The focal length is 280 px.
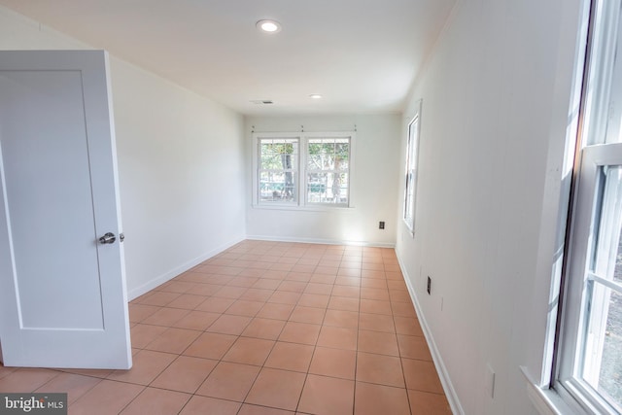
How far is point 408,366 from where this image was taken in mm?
1972

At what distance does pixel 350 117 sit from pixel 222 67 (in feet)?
8.88

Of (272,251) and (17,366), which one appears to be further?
(272,251)

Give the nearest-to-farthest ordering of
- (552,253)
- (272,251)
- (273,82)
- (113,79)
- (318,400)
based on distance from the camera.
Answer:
(552,253)
(318,400)
(113,79)
(273,82)
(272,251)

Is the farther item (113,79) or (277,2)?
(113,79)

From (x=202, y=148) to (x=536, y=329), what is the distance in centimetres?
417

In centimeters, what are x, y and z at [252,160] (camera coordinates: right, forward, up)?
(-114, 548, 91)

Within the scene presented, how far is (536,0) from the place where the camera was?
941 millimetres

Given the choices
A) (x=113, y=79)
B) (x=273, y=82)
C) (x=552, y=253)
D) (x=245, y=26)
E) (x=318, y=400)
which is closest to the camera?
(x=552, y=253)

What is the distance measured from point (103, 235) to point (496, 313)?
219cm

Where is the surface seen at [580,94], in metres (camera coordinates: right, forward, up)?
(0.71, 0.74, 0.30)

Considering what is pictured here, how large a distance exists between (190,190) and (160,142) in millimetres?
805

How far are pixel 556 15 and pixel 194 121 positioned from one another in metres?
3.93

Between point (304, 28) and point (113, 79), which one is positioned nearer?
point (304, 28)

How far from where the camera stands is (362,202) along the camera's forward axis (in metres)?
5.19

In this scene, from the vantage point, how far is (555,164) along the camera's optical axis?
803 mm

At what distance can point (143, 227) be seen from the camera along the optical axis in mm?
3096

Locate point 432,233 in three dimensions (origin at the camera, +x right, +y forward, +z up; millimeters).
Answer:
(989, 2285, -213)

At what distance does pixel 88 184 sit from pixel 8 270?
78 centimetres

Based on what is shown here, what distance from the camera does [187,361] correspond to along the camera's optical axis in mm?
2020

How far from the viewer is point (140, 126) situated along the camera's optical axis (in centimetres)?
301

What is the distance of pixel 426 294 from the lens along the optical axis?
7.97ft

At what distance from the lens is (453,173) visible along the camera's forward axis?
1.80m
